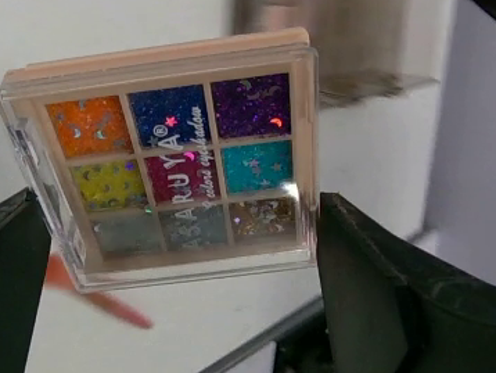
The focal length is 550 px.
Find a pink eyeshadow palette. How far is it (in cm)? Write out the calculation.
Pixel: (165, 158)
Edge pixels: (27, 181), (315, 145)
Span in the image = sqrt((315 - 27)^2 + (181 - 145)^2) = 290 px
Actual span ≈ 7.0 cm
Depth = focal length * actual span / span in the image = 550 * 7.0 / 290 = 13.3 cm
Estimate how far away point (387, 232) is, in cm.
11.0
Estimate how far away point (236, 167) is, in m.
0.133
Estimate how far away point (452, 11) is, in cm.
73.5
